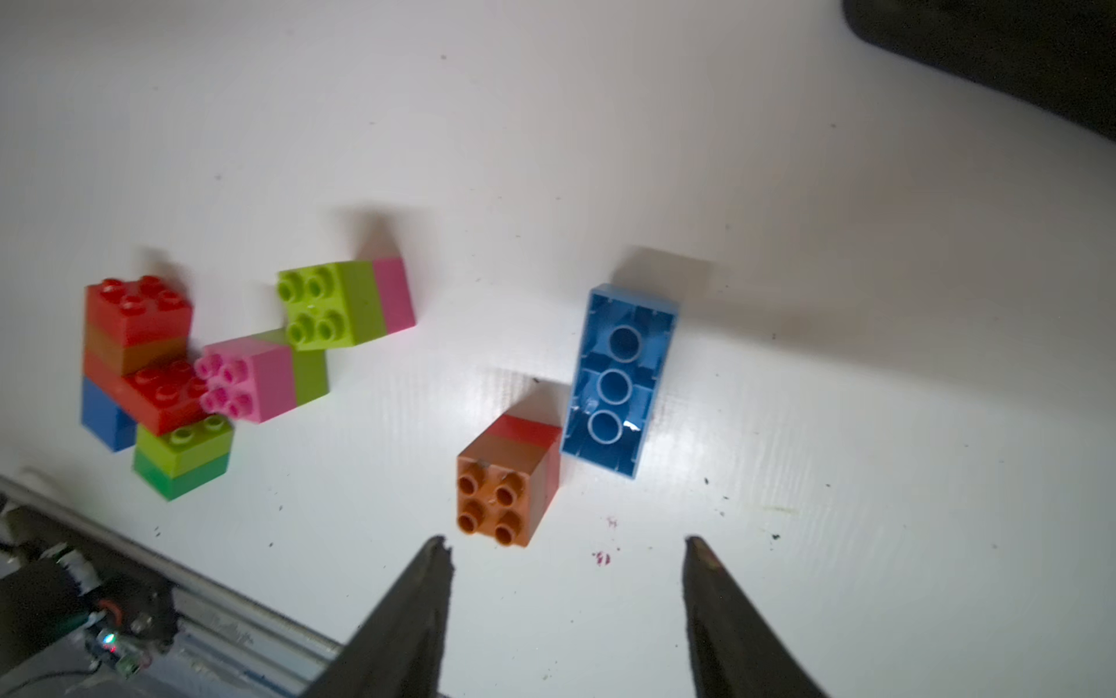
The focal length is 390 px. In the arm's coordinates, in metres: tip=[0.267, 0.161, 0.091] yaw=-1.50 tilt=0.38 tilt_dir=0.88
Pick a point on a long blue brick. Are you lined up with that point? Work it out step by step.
Long blue brick: pixel (619, 381)
Going straight down, the gripper lands at: (608, 457)
Error right in the picture ≈ 0.003 m
Error up in the picture ≈ 0.029 m
Picture right, in the arm's axes = (cos(yaw), sin(yaw)) = (cos(-1.50), sin(-1.50)) = (0.071, -0.997)
Picture up, in the arm's axes = (-sin(yaw), cos(yaw)) = (0.997, 0.071)
Move = error right × picture right + error up × picture up = 0.003 × (0.071, -0.997) + 0.029 × (0.997, 0.071) = (0.029, -0.001) m
New position = tip + move = (0.267, 0.161) + (0.029, -0.001) = (0.296, 0.160) m
Length of the move = √(0.029² + (-0.001)²) = 0.029 m
Lined up (within 0.02 m)? 0.029 ≥ 0.02, so no
